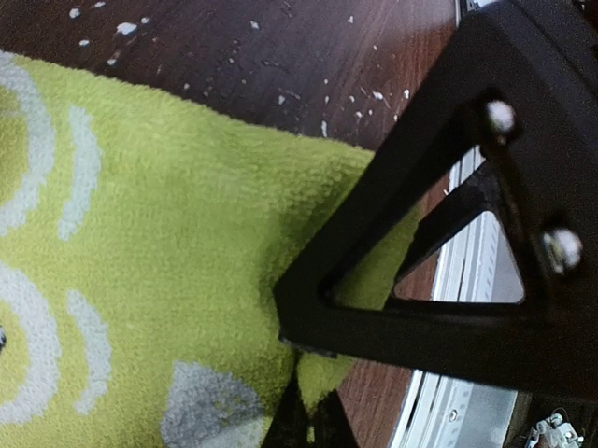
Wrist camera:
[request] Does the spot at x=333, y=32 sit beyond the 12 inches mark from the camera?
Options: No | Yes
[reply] No
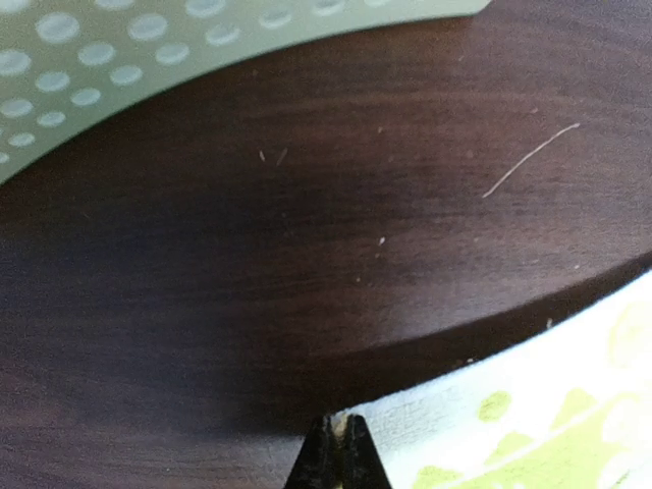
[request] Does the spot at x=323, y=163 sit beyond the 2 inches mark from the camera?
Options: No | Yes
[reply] Yes
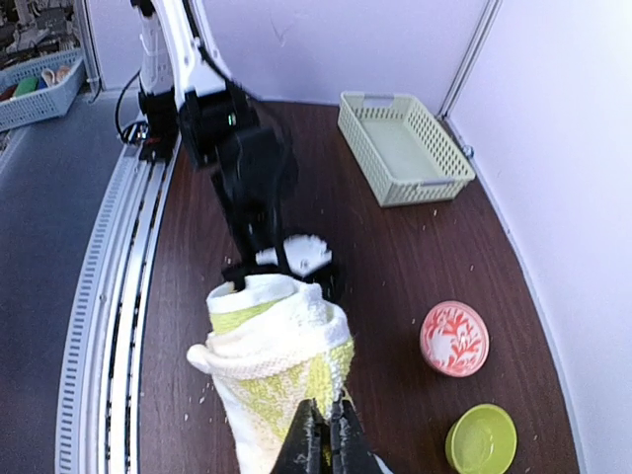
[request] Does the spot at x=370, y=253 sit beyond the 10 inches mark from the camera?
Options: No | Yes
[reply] Yes
